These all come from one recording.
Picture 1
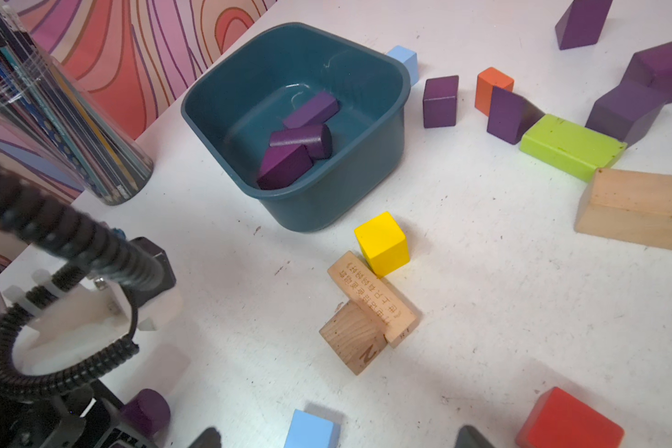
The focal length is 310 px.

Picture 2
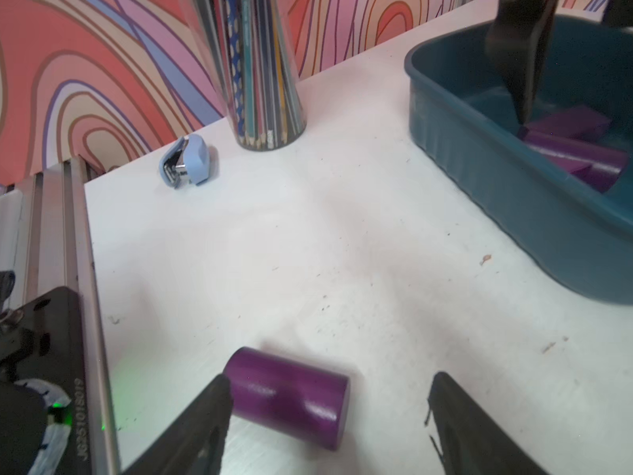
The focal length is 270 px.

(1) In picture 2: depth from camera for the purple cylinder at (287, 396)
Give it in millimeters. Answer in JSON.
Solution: {"estimate_mm": 123}
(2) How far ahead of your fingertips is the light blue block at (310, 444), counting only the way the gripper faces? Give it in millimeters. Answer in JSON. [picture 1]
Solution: {"estimate_mm": 64}
